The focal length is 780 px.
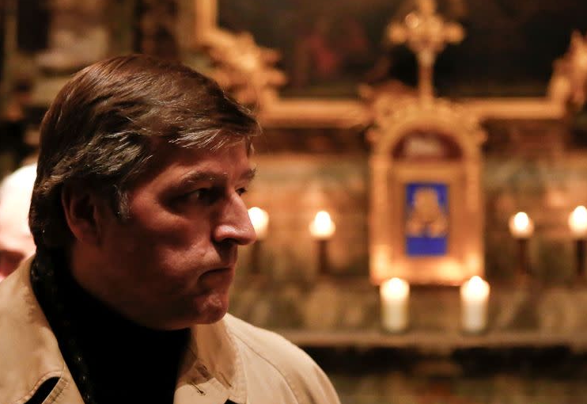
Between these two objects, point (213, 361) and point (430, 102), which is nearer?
point (213, 361)

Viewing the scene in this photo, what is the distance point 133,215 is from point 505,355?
3310mm

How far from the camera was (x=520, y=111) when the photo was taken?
14.7ft

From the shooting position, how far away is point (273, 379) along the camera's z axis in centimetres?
126

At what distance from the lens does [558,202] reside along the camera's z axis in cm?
452

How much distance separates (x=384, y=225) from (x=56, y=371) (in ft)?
11.3

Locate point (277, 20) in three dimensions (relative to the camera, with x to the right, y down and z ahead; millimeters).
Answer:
(-96, -1069, 4614)

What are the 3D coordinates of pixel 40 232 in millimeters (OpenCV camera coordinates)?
(-383, 46, 1185)

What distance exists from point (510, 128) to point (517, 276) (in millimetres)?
858

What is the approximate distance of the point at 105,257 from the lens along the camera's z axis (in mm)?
1139

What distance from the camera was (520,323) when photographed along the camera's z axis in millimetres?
4305

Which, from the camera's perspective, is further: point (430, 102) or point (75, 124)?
point (430, 102)

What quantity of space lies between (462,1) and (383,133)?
3.11 ft

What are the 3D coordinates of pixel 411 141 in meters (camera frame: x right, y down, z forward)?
(0.67, -0.34, 4.40)

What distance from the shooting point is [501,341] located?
3968 mm

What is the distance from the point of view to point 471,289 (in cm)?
389

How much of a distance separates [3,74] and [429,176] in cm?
274

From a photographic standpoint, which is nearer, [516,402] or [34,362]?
[34,362]

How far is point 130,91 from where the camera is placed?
108 cm

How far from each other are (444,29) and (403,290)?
1540 millimetres

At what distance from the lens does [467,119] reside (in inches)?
171
